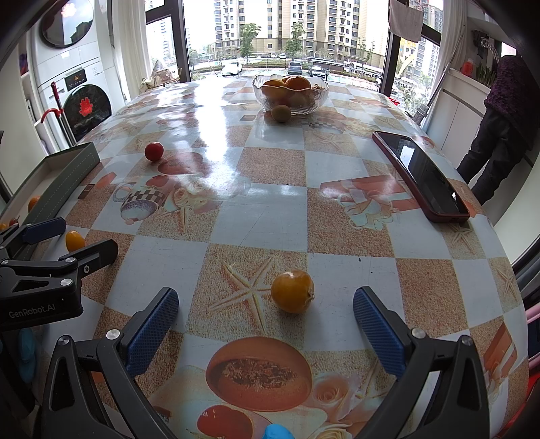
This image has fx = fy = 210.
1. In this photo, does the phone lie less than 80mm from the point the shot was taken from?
no
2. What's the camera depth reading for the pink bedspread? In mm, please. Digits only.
pink bedspread not visible
